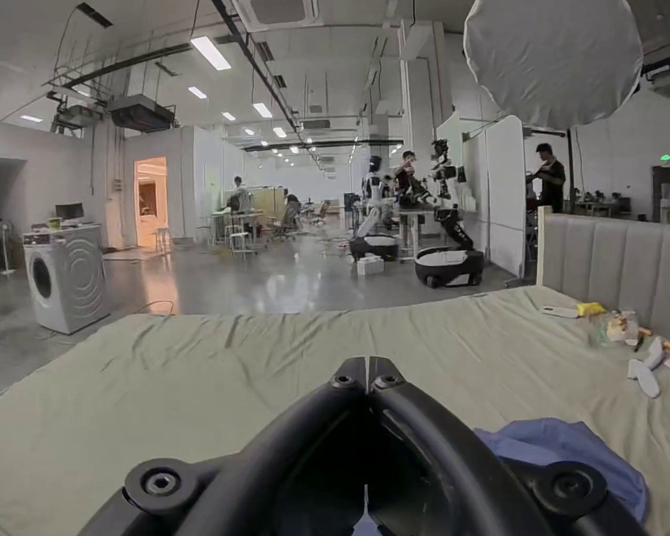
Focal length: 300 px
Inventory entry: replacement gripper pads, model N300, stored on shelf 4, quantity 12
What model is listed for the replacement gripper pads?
Model N300.
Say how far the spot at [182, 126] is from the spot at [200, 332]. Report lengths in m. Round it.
The distance is about 7.4 m.
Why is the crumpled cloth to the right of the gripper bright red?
It isn't red; it's blue.
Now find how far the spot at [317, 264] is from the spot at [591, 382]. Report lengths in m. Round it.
It's about 4.1 m.
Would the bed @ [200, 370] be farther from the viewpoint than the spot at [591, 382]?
Yep
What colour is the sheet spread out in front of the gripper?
The sheet is pale green.
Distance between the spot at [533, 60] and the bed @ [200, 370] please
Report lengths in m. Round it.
Around 1.7 m.
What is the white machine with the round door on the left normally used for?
Washing clothes.
